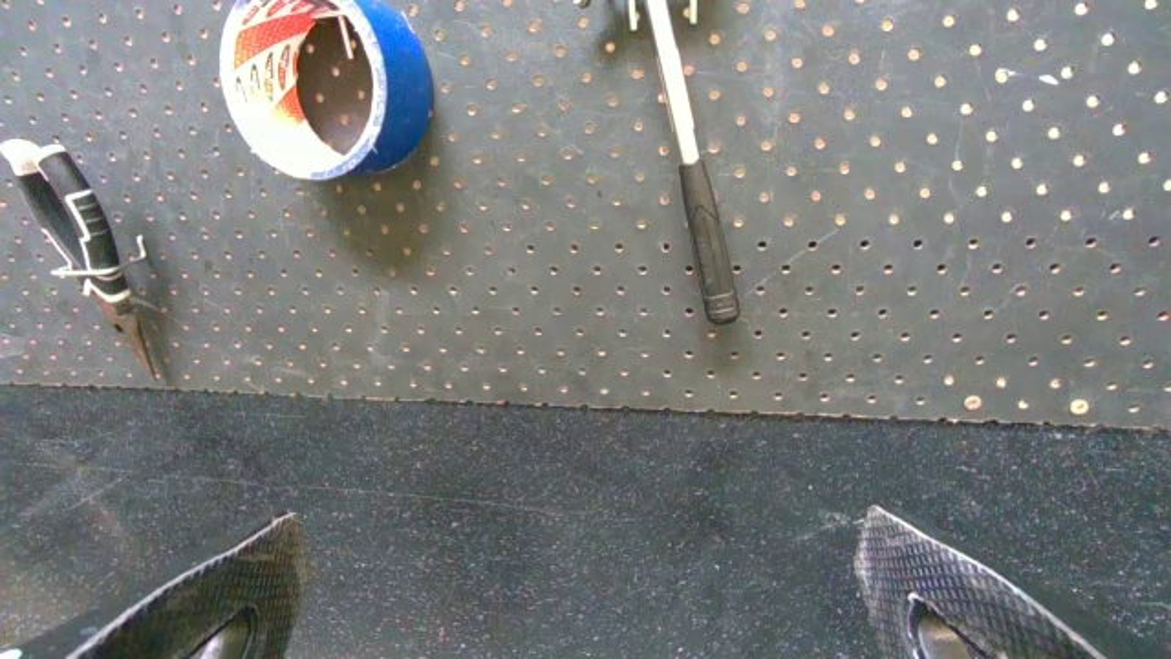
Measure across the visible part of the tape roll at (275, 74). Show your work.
True size ≈ 9.8 cm
Edge pixels: (224, 89), (432, 89)
Apparent size = 432 - 224 = 208 px
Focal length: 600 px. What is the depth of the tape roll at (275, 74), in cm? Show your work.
Depth = focal length · true size / apparent size = 600 · 9.8 / 208 = 28.3 cm
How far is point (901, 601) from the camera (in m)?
0.09
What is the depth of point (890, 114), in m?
0.28
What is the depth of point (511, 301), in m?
0.36
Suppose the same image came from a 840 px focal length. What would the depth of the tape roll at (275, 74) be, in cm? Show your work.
Depth = focal length · true size / apparent size = 840 · 9.8 / 208 = 39.6 cm
